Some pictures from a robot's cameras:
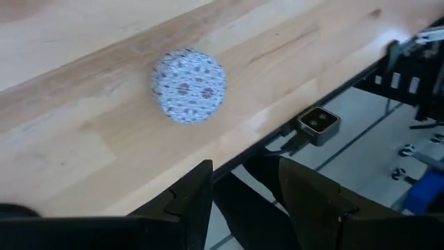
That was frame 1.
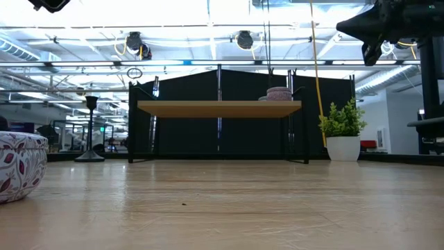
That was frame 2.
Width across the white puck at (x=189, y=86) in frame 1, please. 6.0 cm
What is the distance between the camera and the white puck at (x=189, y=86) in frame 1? 17.6 cm
